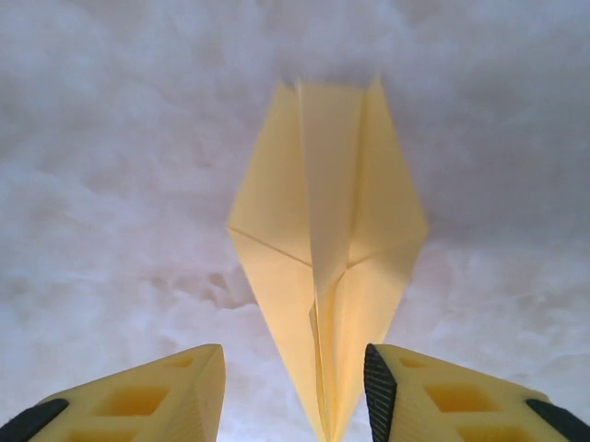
Looking at this photo, what's the depth of the spot at (x=348, y=140), in m? No need to be exact.

0.21

Looking at this photo, what's the depth of the spot at (x=83, y=358), in m? No need to be exact.

0.22

Looking at this photo, what's the depth of the spot at (x=442, y=391), in m? No need to be exact.

0.07

Looking at this photo, what's the depth of the spot at (x=40, y=261), in m? No need to be exact.

0.23

Looking at this photo, what's the depth of the spot at (x=493, y=133), in m? No need to be exact.

0.20

Looking at this photo, what's the depth of the spot at (x=334, y=208), in m? No need to be exact.

0.21

What's the camera depth reading for the spot at (x=329, y=406), in m? No need to be exact.

0.19

